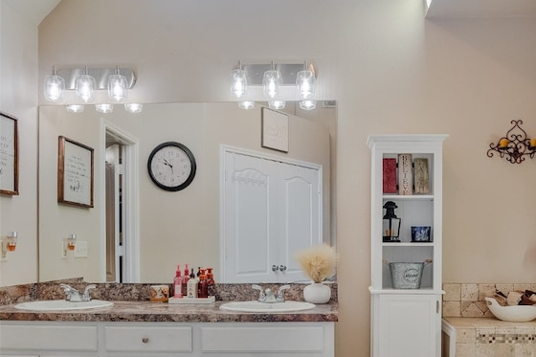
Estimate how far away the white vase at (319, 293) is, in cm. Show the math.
Edge pixels: (303, 293), (331, 293)
Actual size ≈ 16.5 cm
Apparent size = 331 - 303 = 28 px
Focal length ≈ 520 px
Depth = focal length · actual size / apparent size = 520 · 16.5 / 28 = 306.4 cm
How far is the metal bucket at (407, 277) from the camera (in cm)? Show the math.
Edge pixels: (389, 266), (426, 266)
Actual size ≈ 20.9 cm
Apparent size = 426 - 389 = 37 px
Depth = focal length · actual size / apparent size = 520 · 20.9 / 37 = 293.7 cm
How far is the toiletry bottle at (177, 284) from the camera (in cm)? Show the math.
Edge pixels: (178, 265), (178, 298)
Actual size ≈ 19.5 cm
Apparent size = 298 - 265 = 33 px
Depth = focal length · actual size / apparent size = 520 · 19.5 / 33 = 307.3 cm
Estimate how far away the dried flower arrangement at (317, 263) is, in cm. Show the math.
Edge pixels: (317, 245), (317, 283)
Actual size ≈ 22.6 cm
Apparent size = 283 - 245 = 38 px
Depth = focal length · actual size / apparent size = 520 · 22.6 / 38 = 309.3 cm
